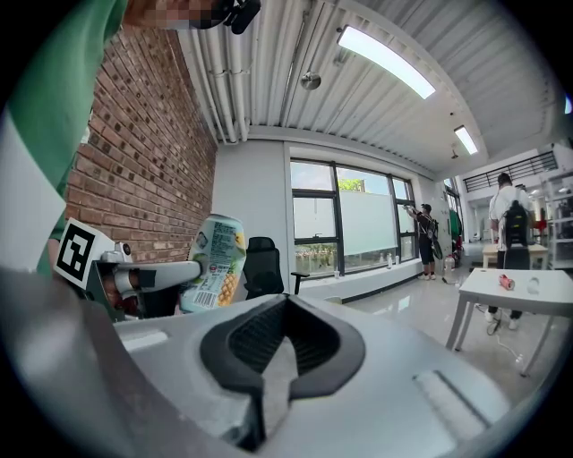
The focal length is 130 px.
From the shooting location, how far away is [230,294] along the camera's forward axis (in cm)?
16.6

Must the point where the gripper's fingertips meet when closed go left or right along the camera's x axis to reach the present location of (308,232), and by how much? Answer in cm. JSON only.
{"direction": "right", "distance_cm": 35.9}

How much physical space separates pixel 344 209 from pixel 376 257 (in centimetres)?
127.2

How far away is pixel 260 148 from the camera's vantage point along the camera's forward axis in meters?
1.894

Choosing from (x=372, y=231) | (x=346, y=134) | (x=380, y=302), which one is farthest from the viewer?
(x=372, y=231)

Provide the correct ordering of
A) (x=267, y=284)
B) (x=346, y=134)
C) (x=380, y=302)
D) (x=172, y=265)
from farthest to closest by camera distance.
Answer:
(x=346, y=134) → (x=380, y=302) → (x=267, y=284) → (x=172, y=265)

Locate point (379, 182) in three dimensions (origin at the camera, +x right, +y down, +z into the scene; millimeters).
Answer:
(2154, -1103, 2732)

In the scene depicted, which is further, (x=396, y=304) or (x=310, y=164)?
(x=310, y=164)

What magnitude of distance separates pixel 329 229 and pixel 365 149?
1.719m

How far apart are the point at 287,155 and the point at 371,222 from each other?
208.3 cm

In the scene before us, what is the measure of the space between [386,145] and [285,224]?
8.609 feet

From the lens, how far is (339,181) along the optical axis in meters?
2.484

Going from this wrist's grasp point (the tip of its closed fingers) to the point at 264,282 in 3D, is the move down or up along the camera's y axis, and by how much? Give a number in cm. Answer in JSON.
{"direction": "down", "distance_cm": 52.6}

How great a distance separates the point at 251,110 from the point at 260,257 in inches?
77.89

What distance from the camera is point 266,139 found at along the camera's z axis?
1926mm

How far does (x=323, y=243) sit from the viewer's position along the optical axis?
7.594ft

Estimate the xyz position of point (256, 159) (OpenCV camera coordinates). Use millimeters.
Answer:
(-462, -1052, 1868)

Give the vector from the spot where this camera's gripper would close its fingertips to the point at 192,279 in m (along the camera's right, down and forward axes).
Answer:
(-0.110, 0.009, 0.036)

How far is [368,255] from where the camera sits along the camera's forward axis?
2502 millimetres

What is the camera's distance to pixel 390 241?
263.7cm

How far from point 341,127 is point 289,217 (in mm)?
1753

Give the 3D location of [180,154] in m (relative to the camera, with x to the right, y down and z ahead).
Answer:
(-0.887, -0.628, 0.862)

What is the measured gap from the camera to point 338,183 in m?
2.472

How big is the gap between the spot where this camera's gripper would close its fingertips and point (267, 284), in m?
1.459

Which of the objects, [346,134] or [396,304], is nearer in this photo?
[396,304]

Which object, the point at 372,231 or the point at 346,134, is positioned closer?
the point at 346,134

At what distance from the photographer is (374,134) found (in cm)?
188.3
